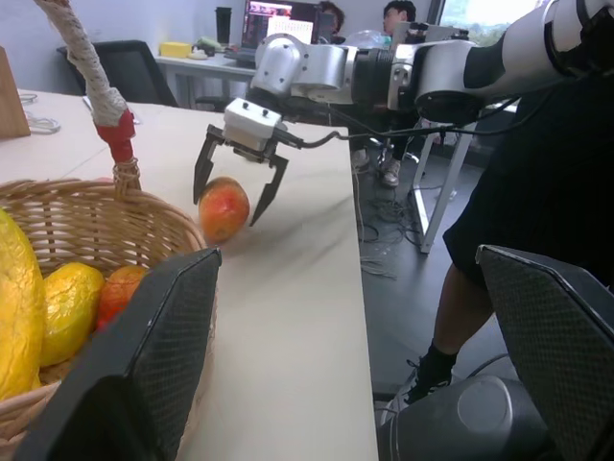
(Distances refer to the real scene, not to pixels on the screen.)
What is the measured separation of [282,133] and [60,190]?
19.1cm

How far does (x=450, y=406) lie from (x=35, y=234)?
1.453ft

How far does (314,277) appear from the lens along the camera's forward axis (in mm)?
374

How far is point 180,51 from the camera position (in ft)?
4.673

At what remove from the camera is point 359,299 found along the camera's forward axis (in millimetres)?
357

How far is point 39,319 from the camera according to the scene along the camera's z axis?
209mm

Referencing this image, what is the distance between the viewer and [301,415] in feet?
0.825

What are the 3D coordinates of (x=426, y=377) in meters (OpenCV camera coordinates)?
(0.314, 0.375, 0.978)

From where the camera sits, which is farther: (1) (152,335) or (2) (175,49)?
(2) (175,49)

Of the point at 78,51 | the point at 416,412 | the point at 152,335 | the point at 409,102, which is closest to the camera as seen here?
the point at 152,335

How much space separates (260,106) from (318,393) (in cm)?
26.9

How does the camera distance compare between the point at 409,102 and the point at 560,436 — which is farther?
the point at 409,102

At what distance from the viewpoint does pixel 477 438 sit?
0.386 metres

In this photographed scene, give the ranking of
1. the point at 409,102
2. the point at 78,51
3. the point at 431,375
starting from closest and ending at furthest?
the point at 78,51
the point at 409,102
the point at 431,375

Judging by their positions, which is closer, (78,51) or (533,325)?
(533,325)

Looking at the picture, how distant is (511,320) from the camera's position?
87 mm

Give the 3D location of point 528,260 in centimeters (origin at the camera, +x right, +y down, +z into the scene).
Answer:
(4.9, 0.6, 8.3)

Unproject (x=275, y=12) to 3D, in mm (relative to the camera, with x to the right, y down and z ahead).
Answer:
(-112, -837, 1420)

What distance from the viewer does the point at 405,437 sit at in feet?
1.537

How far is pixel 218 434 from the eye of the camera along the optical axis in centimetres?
23.1

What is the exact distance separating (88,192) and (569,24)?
37.7 cm

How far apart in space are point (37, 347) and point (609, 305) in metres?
0.240

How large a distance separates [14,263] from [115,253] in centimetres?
8.9
